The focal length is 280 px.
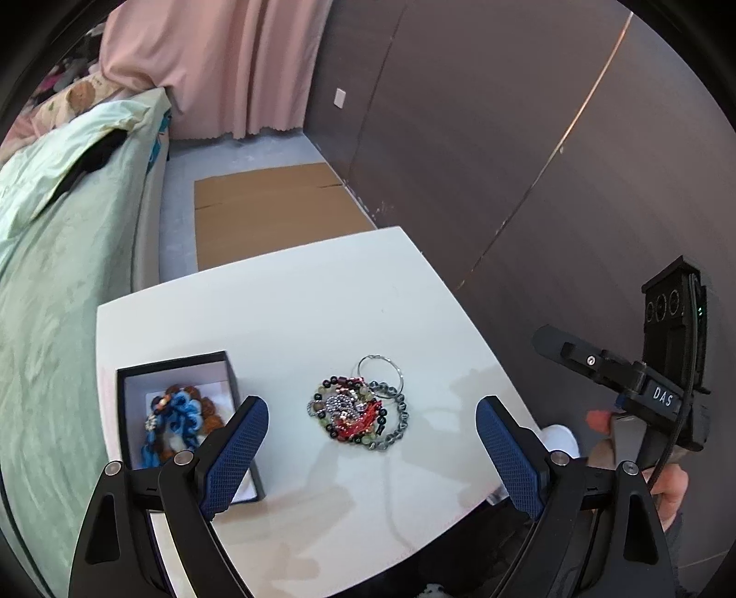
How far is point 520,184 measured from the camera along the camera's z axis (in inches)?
21.29

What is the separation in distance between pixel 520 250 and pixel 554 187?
18.3 cm

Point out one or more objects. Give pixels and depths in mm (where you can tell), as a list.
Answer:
- glossy white square counter [294, 294]: 313 mm
- green-quilted bed [55, 285]
- black box [137, 373]: 171 mm

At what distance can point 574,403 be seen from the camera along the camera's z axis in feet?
1.810

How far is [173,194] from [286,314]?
1172mm

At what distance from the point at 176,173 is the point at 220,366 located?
1410 mm

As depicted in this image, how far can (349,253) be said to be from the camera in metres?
0.366

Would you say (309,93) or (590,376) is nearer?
(590,376)

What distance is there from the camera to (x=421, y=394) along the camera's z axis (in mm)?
286

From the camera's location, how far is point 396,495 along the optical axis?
0.223 m

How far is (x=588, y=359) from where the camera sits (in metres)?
0.124

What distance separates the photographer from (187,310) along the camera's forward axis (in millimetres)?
266

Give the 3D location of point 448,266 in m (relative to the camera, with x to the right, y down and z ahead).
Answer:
(0.240, -0.165, 0.834)

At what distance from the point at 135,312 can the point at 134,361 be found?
6.2 cm

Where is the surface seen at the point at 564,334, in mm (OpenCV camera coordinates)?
(115, 8, 140)

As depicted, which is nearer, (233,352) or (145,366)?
(145,366)

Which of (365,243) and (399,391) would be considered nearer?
(399,391)

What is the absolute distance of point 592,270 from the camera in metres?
0.452
